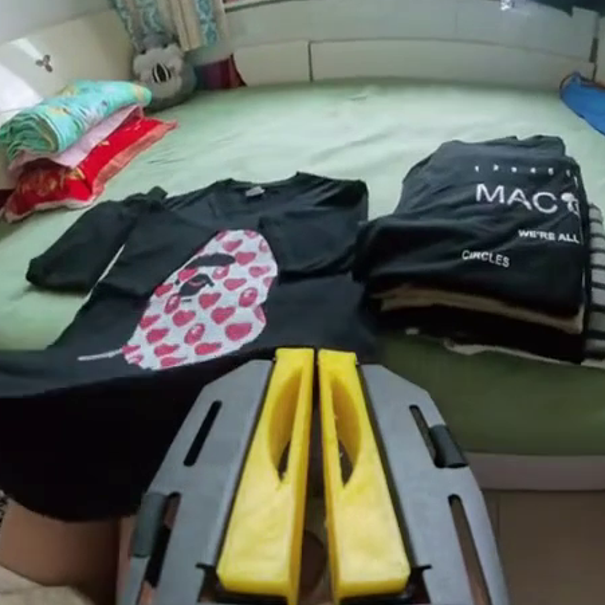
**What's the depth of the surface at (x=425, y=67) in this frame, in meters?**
1.412

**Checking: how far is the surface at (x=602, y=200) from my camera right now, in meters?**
0.602

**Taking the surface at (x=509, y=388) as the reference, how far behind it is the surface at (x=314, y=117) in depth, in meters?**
0.745

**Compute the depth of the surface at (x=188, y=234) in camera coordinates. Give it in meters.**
0.678

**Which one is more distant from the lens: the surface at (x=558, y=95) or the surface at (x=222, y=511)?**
surface at (x=558, y=95)

